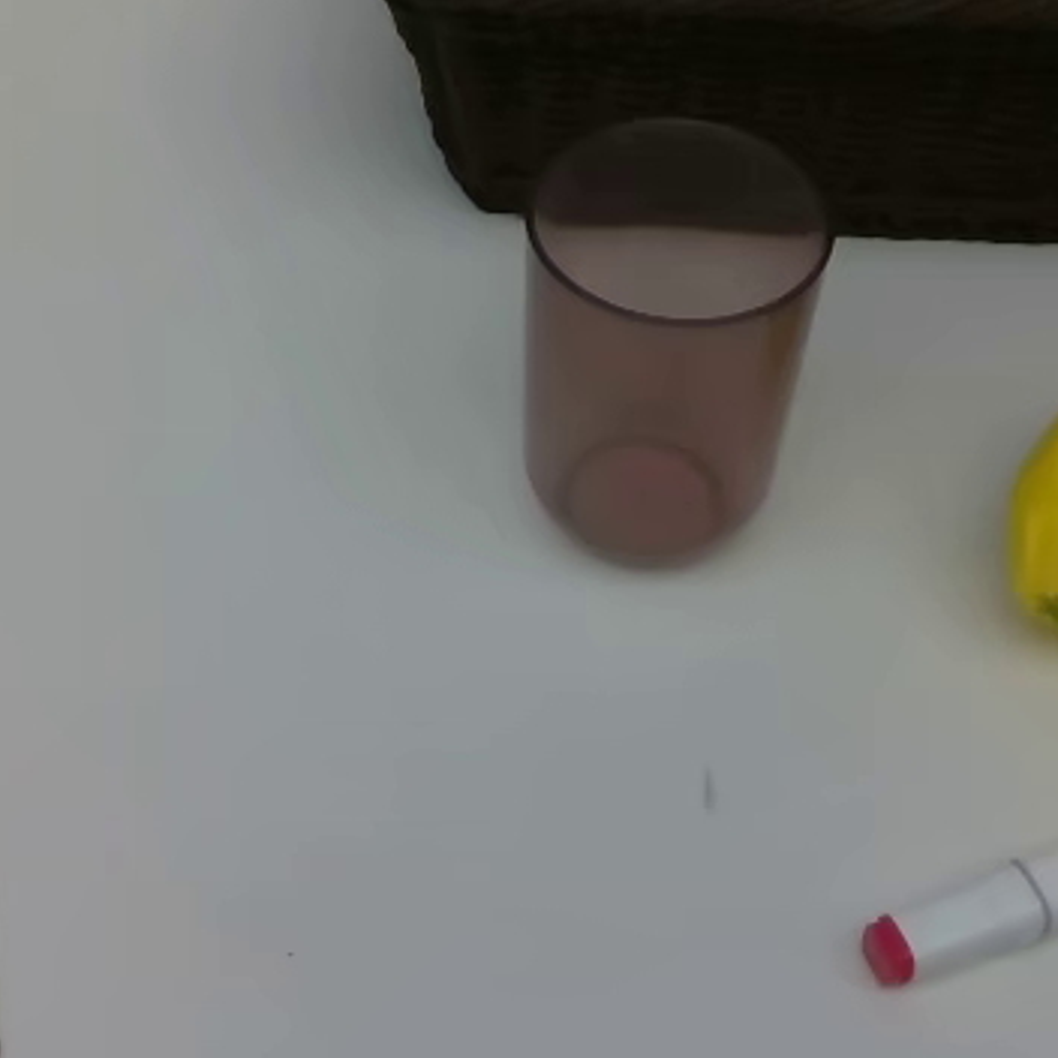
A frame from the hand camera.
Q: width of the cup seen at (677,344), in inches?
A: I'd estimate 2.4 inches.
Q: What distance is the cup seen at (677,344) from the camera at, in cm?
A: 38.2 centimeters from the camera.
